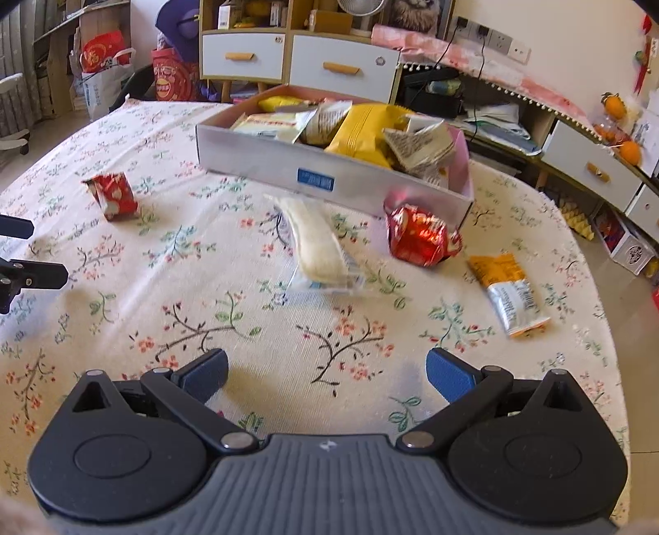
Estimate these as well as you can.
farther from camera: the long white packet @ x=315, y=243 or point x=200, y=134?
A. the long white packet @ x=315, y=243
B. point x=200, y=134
B
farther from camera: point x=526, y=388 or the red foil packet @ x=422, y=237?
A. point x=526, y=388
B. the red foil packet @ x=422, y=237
B
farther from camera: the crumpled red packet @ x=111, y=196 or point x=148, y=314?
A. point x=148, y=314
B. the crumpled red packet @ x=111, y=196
B
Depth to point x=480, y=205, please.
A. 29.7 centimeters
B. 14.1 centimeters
A
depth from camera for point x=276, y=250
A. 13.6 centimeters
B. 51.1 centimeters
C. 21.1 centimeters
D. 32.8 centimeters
C
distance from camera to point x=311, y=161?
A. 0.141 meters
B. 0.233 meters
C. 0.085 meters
B
